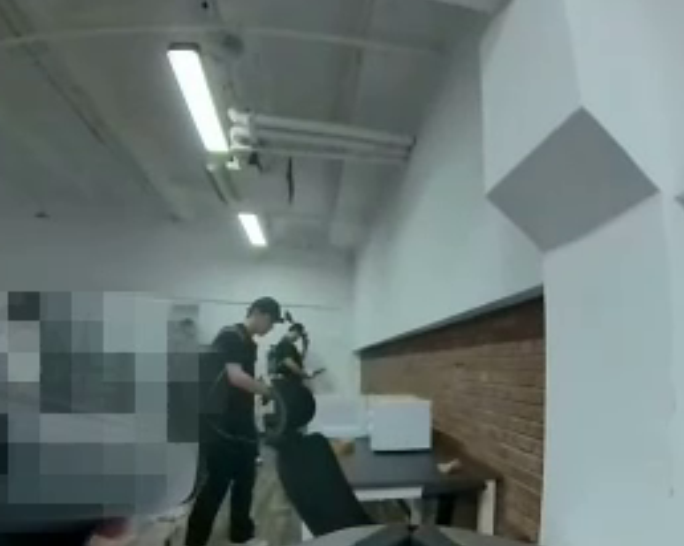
Of point column 94, row 54 and point column 595, row 520, which is a longer way from the camera? point column 94, row 54
point column 277, row 250 further than 100 in from cam yep
Distance of point column 526, row 136 from the lens in inches? Round it. 30
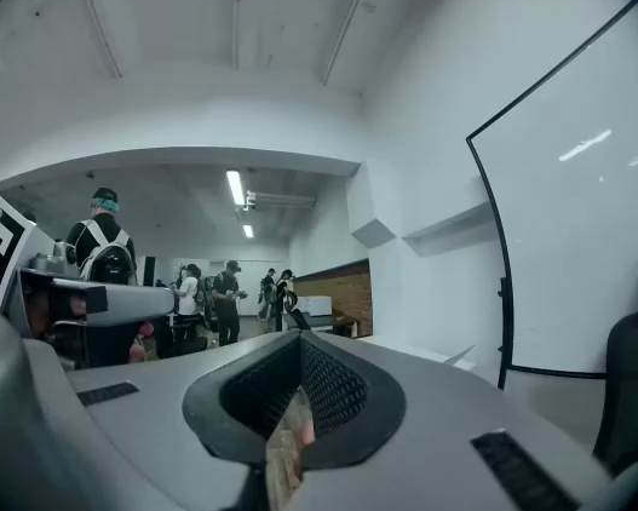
Of point column 199, row 247 and point column 373, row 234, which is a longer way from the camera? point column 199, row 247
point column 310, row 137 further than 30 in from cam yep
Distance of point column 213, row 96 from the lens in inches? Round it. 44
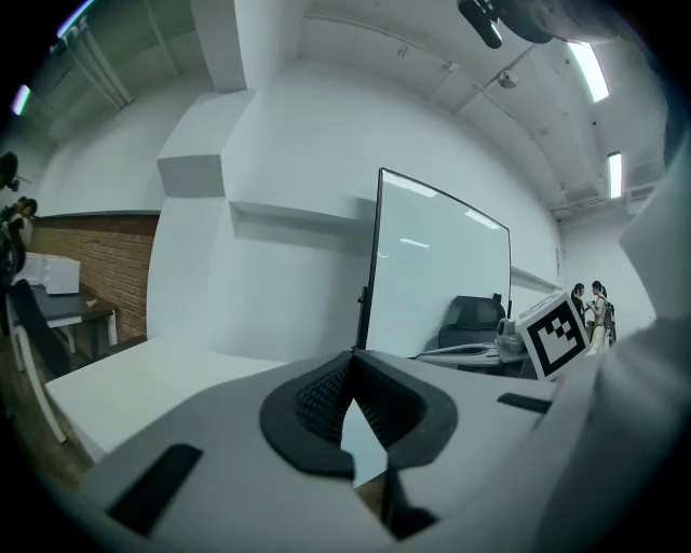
point column 289, row 290 further than 20 in from cam yep
Distance of point column 201, row 210 from the lens in inches? Round it. 24
